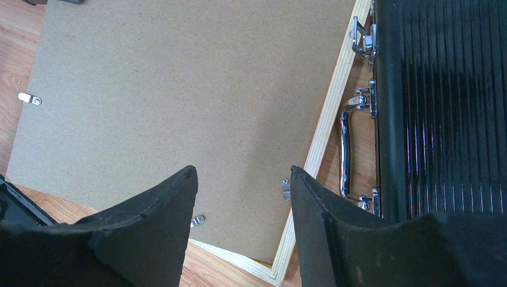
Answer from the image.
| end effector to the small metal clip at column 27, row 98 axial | 5 inches. |
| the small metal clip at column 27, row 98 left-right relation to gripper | Left. |
